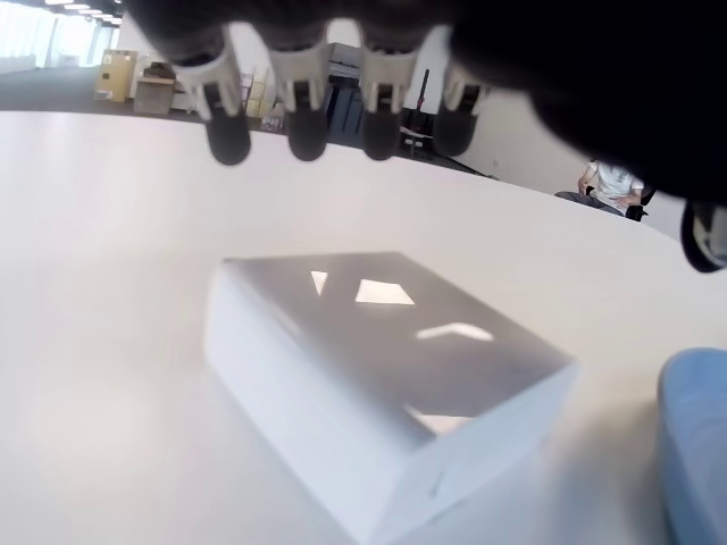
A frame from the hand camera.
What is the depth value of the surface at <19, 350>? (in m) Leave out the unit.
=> 0.092
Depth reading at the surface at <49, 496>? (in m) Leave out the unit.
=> 0.060
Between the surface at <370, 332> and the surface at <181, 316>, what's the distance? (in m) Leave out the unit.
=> 0.070
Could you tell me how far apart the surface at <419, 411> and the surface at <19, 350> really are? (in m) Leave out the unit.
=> 0.097
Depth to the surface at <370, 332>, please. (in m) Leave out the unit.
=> 0.088
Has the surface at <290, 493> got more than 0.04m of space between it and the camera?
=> yes
